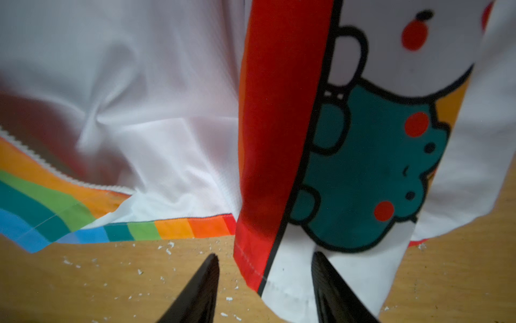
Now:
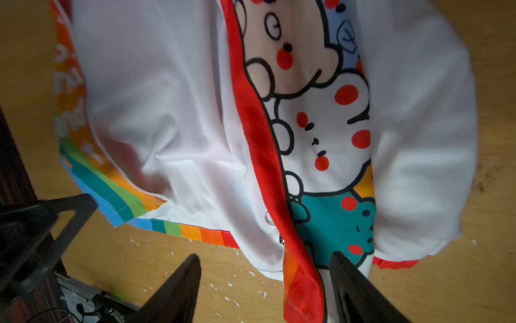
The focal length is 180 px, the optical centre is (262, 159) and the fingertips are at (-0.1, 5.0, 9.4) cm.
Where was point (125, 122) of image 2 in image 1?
[36, 63]
